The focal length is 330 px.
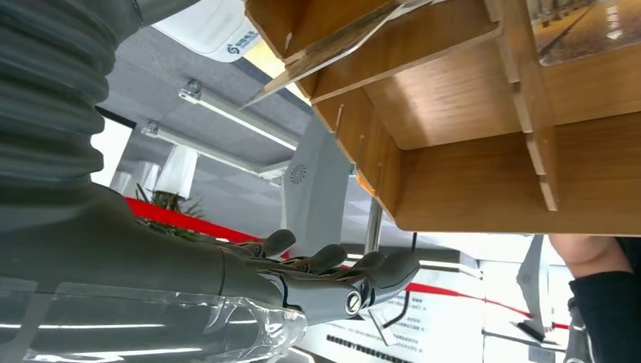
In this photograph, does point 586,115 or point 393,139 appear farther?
point 393,139

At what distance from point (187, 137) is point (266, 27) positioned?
2.778 meters

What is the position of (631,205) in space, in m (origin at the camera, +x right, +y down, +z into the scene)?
(0.144, 0.009, 0.149)

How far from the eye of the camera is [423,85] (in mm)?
198

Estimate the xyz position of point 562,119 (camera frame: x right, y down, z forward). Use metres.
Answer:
(0.134, -0.036, 0.178)

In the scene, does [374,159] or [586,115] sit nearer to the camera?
[586,115]

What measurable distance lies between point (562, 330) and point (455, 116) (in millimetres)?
3977

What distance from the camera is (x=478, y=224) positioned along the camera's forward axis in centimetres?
19.2

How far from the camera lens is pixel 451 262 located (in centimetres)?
514.6

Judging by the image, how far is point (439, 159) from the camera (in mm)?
225

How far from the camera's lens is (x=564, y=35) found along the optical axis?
148mm

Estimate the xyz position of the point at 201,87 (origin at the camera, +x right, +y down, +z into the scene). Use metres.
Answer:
(-0.672, -0.559, 1.846)

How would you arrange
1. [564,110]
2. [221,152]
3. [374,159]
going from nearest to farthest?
[564,110], [374,159], [221,152]

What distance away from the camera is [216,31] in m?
0.230

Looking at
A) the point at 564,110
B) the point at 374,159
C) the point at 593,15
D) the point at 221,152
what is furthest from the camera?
the point at 221,152

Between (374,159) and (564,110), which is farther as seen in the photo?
(374,159)

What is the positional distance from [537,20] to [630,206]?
0.315ft

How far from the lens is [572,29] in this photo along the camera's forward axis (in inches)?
5.69

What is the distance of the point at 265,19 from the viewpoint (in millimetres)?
164

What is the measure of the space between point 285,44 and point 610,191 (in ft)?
0.583

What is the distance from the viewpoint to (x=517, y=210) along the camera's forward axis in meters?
0.180

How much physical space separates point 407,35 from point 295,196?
1.230 m

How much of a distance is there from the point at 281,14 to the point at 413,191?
0.463 ft
